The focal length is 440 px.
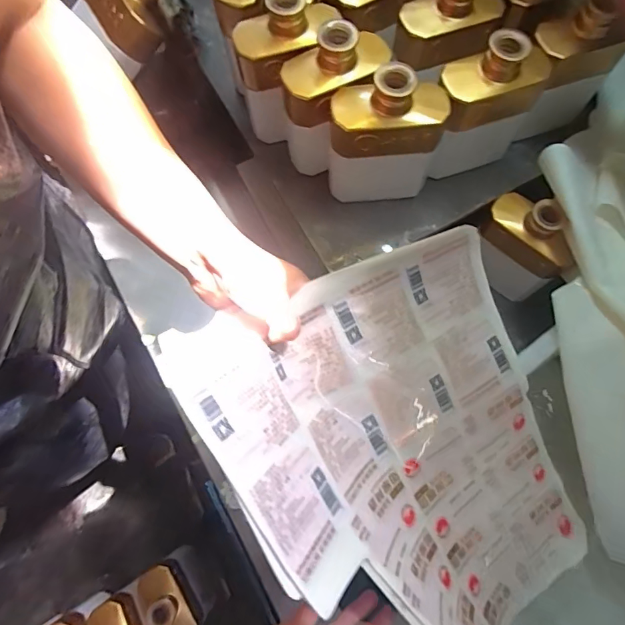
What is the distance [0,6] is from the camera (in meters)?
0.259

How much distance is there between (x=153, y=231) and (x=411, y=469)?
30.6cm

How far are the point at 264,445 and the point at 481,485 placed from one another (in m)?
0.254

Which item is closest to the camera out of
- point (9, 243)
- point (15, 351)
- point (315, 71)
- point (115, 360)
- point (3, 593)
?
point (9, 243)

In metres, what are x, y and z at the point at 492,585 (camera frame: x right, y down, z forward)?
(0.182, 0.271, 0.449)

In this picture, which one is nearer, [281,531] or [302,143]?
[281,531]

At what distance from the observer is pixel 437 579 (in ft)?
1.347

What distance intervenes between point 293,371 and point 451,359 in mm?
155

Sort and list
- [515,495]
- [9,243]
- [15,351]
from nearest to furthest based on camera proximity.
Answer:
[9,243] < [15,351] < [515,495]

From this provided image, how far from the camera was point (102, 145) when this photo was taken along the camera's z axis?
28.9 cm

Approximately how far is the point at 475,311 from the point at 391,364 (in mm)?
103

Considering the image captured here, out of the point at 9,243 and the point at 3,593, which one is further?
the point at 3,593

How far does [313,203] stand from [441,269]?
0.670 feet

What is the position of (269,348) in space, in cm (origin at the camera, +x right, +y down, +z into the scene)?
(-3.3, 2.8, 36.7)

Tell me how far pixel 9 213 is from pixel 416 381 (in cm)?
33.1

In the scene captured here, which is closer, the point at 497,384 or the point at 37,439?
the point at 497,384

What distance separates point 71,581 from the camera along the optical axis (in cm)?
83.7

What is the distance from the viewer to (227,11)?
460 mm

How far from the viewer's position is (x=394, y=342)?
1.328 feet

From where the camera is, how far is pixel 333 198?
0.536 metres

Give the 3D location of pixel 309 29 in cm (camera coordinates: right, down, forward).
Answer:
(-0.2, -28.8, 43.7)

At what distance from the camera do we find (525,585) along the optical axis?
46.0 centimetres

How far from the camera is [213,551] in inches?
33.83
